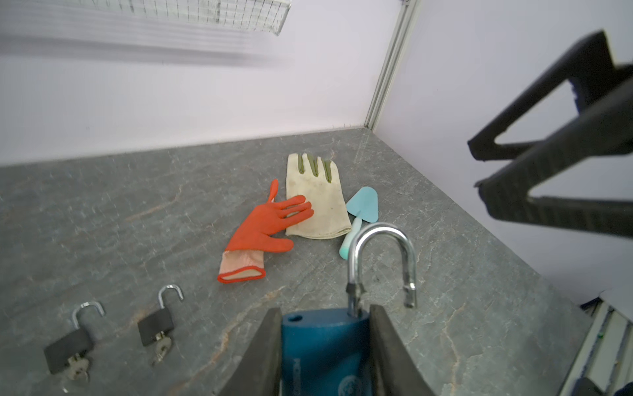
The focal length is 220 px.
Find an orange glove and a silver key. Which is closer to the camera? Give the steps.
Orange glove: at (251, 241), depth ≈ 35.8 cm
Silver key: at (163, 344), depth ≈ 26.6 cm
Depths: 26.6 < 35.8
Answer: silver key
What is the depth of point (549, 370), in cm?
33.6
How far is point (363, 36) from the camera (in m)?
0.651
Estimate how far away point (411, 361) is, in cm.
6.6
